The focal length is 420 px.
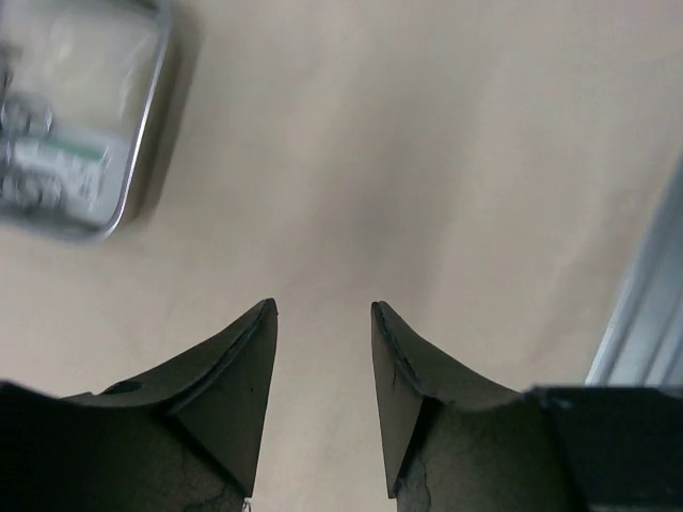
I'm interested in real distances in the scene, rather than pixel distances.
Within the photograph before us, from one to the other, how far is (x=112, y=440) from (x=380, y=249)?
0.800 feet

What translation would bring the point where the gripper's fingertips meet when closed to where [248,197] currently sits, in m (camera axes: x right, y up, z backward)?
(-0.055, 0.058, -0.126)

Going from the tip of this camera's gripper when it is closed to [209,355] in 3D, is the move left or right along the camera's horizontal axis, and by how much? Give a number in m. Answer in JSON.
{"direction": "left", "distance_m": 0.024}

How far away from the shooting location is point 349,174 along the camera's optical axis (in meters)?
0.276

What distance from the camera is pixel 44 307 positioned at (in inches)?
11.06

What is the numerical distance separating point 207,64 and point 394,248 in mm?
167

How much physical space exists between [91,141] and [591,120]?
328 millimetres

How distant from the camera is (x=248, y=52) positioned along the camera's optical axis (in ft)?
0.858

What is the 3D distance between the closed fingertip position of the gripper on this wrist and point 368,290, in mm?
141

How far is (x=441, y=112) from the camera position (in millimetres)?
272

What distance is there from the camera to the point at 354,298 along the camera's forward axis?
0.289 meters

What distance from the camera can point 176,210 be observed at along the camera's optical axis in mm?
275

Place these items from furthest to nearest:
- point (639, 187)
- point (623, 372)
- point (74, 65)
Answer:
point (623, 372), point (639, 187), point (74, 65)

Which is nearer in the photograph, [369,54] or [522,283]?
[369,54]

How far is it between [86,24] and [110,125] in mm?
61

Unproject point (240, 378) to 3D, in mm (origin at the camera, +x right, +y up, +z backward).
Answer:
(-22, -26, -94)

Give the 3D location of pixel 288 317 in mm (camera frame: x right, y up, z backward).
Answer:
(-35, -39, -289)

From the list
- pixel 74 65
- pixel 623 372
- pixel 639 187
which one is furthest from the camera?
pixel 623 372

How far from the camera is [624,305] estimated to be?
0.299 m

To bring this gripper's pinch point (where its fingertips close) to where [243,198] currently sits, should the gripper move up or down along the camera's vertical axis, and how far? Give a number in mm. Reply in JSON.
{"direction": "up", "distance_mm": 58}

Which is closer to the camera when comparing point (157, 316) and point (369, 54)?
point (369, 54)

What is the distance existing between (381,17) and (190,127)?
5.48 inches

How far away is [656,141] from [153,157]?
336 mm

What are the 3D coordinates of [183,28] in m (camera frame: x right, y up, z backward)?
(-0.097, 0.145, -0.258)

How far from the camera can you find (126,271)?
11.02 inches

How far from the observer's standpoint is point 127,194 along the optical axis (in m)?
0.272

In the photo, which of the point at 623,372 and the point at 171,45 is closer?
the point at 171,45
